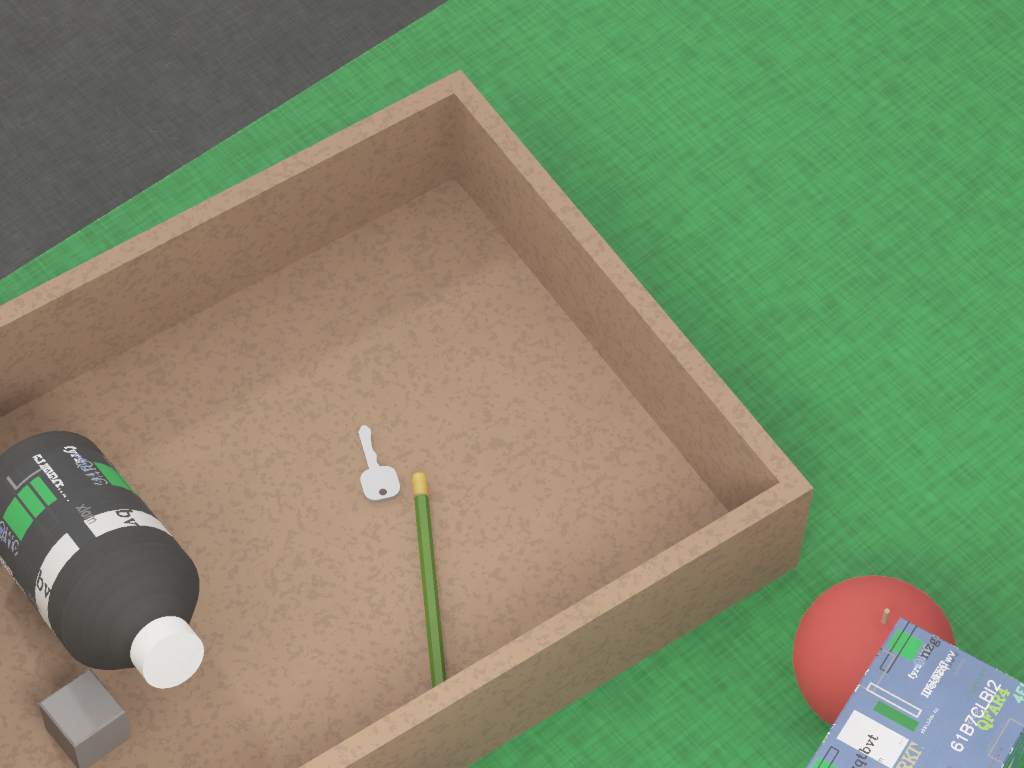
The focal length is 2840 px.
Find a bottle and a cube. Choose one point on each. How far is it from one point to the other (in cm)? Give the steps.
Bottle: pixel (97, 560), depth ≈ 127.5 cm
Cube: pixel (85, 719), depth ≈ 130.8 cm
Offset in the image plane ≈ 7.6 cm
Depth offset = 130.8 − 127.5 = 3.3 cm
Straight-line distance = √(offset in the image plane² + depth offset²) = √(7.6² + 3.3²) = 8.3 cm
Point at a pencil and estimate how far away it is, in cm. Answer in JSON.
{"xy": [429, 579], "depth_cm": 137.6}
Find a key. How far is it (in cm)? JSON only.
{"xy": [376, 474], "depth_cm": 141.1}
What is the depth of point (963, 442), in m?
1.43
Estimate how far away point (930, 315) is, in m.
1.48
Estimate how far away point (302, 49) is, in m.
2.37
